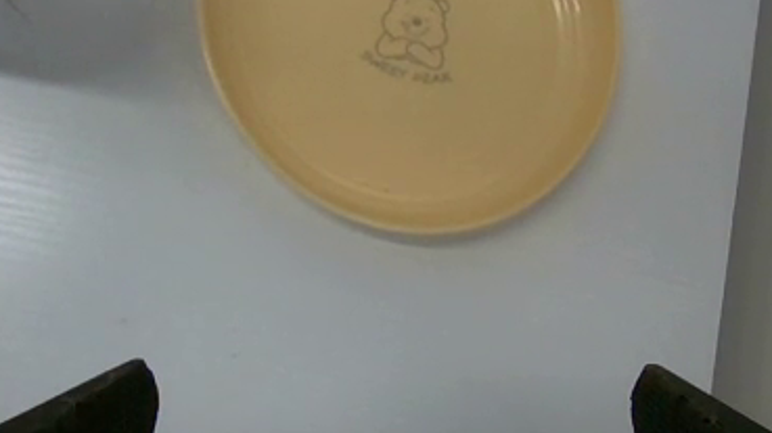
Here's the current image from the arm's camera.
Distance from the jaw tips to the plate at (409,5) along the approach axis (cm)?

I'd say 27 cm.

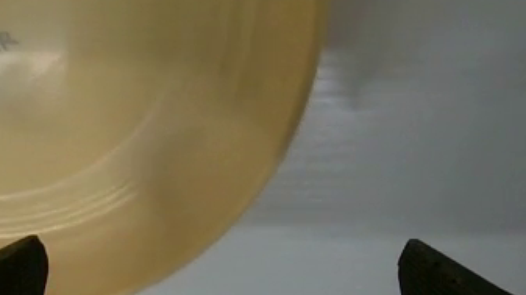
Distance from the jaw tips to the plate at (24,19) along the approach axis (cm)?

I'd say 5 cm.

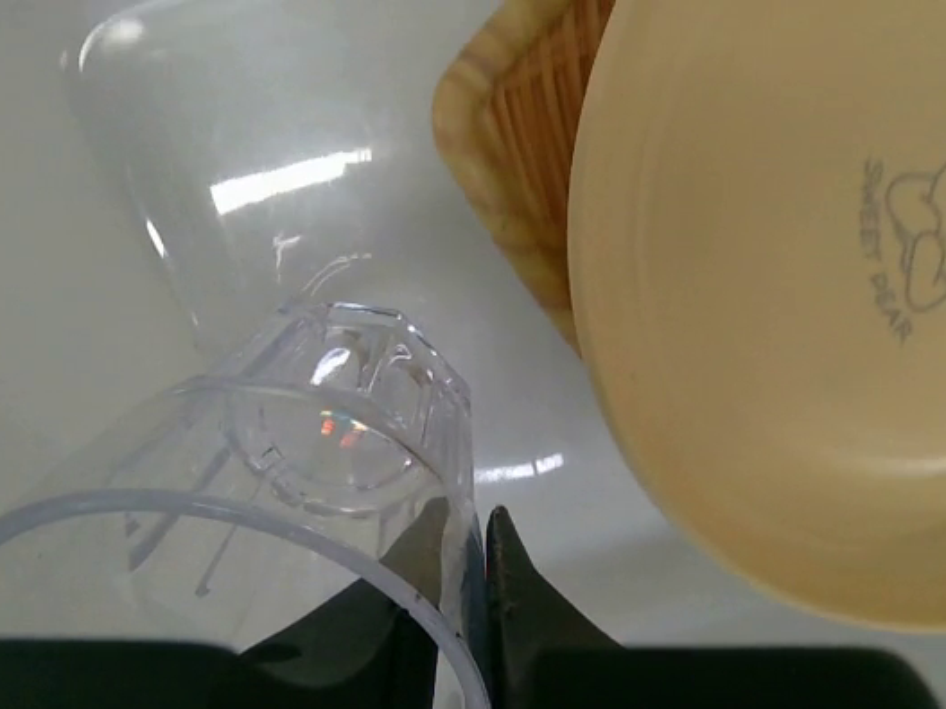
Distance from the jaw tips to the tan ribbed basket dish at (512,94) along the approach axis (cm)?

I'd say 6 cm.

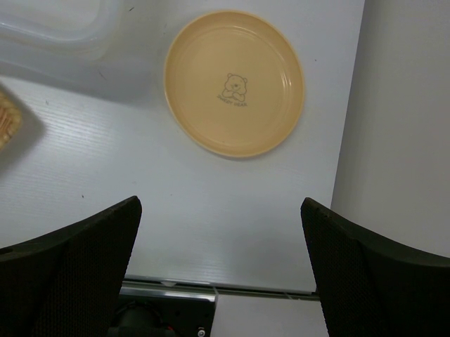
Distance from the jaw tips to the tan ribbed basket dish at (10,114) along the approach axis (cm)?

I'd say 15 cm.

